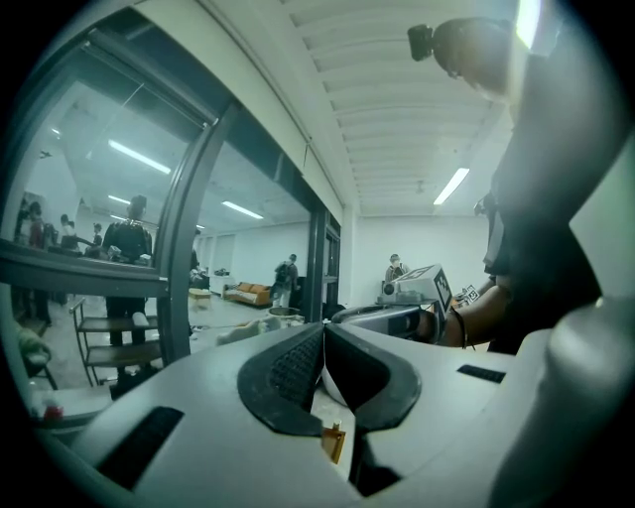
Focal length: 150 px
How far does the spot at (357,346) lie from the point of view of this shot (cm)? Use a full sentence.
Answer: The spot at (357,346) sits 7.5cm from the camera.
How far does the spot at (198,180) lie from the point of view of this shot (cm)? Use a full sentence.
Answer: The spot at (198,180) sits 50.7cm from the camera.
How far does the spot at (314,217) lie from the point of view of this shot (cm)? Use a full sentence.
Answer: The spot at (314,217) sits 218.5cm from the camera.
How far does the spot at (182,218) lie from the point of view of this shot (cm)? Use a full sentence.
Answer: The spot at (182,218) sits 45.9cm from the camera.
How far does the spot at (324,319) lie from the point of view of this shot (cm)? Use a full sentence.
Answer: The spot at (324,319) sits 214.3cm from the camera.
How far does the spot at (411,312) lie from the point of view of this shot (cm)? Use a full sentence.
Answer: The spot at (411,312) sits 15.8cm from the camera.
